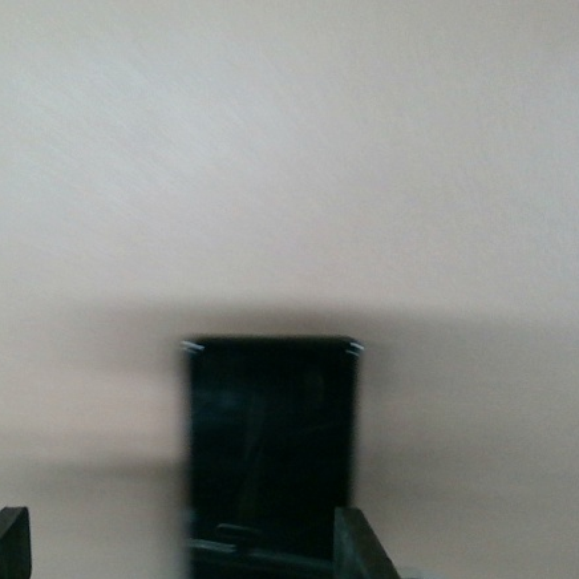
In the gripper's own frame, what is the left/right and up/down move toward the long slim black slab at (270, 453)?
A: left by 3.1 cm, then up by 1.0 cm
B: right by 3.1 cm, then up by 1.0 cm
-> B
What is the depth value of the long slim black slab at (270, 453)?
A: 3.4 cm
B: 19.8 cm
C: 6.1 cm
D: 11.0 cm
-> B
